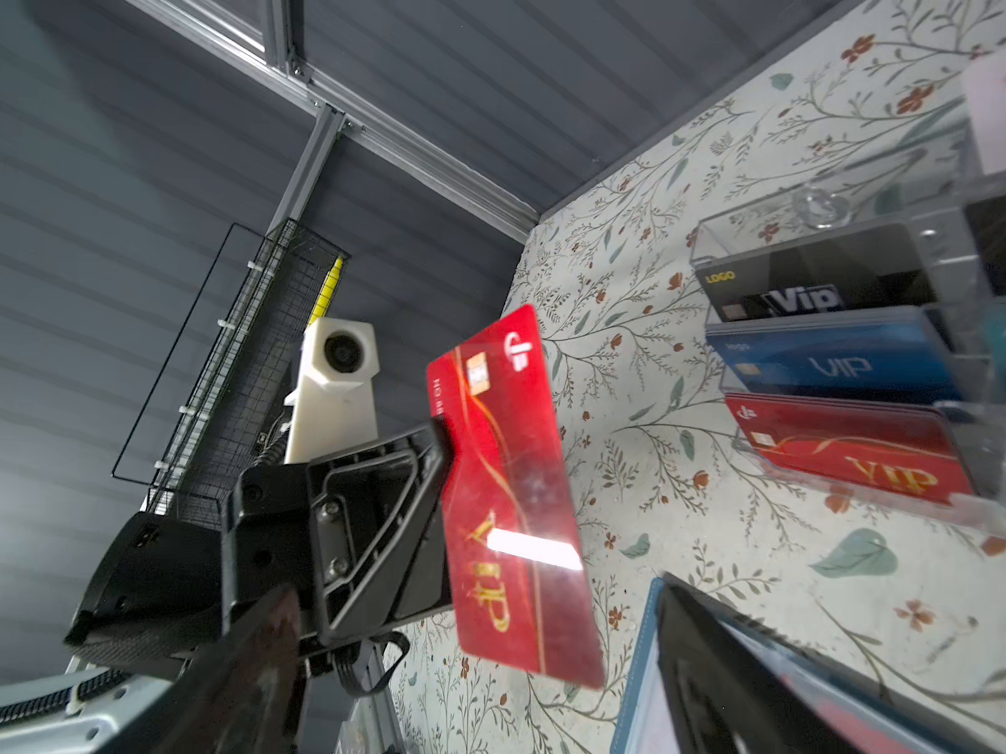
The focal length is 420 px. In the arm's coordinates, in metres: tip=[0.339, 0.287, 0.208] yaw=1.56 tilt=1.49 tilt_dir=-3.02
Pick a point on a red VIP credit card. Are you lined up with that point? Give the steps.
Red VIP credit card: pixel (881, 446)
Spot straight below the gripper: (550, 633)
Error right in the picture: about 0.063 m
Error up in the picture: about 0.074 m
Picture right, in the arm's axes = (cos(yaw), sin(yaw)) = (cos(1.56), sin(1.56)) = (0.011, 1.000)
Picture up, in the arm's axes = (-sin(yaw), cos(yaw)) = (-1.000, 0.011)
Move = error right * picture right + error up * picture up = 0.063 * (0.011, 1.000) + 0.074 * (-1.000, 0.011) = (-0.073, 0.064) m
New position = tip + move = (0.339, 0.287) + (-0.073, 0.064) = (0.266, 0.351) m
Length of the move = sqrt((-0.073)^2 + 0.064^2) = 0.097 m
Lined up (within 0.02 m)? 0.097 >= 0.02, so no
